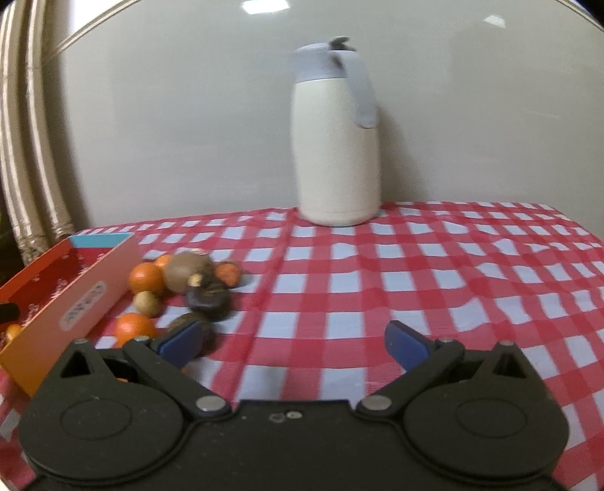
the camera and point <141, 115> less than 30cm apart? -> no
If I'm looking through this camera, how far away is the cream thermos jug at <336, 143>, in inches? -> That's 13.5in.
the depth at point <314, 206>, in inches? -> Approximately 15.6in.
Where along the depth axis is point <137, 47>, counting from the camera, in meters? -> Somewhere near 0.406m.
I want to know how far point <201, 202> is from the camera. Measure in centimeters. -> Approximately 56.2cm.
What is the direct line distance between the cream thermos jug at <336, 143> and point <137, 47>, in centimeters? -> About 49.8cm apart.
